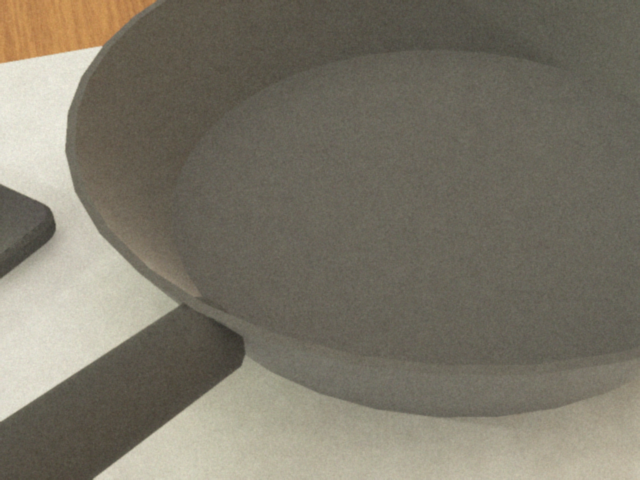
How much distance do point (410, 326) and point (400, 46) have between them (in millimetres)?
158

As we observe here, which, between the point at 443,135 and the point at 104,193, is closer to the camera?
the point at 104,193

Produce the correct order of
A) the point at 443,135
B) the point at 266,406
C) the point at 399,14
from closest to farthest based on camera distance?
the point at 266,406 → the point at 443,135 → the point at 399,14

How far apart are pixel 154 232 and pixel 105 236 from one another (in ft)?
0.155

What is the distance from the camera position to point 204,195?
1.109ft

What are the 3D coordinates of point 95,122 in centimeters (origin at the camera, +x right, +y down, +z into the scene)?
(-7.2, -3.8, 31.3)

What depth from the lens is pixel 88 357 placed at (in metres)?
0.289

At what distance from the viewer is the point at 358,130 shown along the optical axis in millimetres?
364

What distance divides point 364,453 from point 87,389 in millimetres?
82

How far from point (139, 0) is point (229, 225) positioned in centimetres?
156.3

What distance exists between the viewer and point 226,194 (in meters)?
0.338

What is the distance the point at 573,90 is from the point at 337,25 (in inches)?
3.86

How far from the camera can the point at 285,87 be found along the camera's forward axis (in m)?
0.388

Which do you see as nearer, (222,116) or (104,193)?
(104,193)

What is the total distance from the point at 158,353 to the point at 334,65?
0.671 ft

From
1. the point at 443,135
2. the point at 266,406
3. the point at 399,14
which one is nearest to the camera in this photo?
the point at 266,406

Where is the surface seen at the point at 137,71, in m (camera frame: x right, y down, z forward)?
(-0.064, -0.059, 0.344)

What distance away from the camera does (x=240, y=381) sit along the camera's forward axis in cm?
28.0

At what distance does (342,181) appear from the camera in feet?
1.120

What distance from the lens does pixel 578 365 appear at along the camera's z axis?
22.1cm

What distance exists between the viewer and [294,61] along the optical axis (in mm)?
395

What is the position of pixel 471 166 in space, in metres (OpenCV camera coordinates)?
(0.054, -0.026, 0.345)
